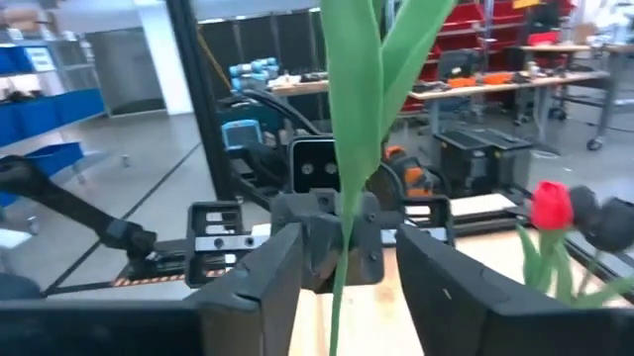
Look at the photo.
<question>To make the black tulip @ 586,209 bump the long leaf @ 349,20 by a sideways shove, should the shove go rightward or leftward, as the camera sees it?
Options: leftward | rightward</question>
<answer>leftward</answer>
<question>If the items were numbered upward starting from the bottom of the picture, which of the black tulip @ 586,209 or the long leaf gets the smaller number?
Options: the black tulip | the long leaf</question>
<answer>the black tulip</answer>
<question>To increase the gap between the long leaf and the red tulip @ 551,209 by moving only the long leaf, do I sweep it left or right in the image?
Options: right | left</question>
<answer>left</answer>
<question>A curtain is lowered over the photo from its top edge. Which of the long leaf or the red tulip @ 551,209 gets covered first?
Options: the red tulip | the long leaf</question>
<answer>the long leaf</answer>
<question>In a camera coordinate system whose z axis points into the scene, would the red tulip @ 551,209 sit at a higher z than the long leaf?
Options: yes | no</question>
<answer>yes</answer>
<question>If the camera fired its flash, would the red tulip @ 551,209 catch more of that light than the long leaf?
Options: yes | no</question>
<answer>no</answer>
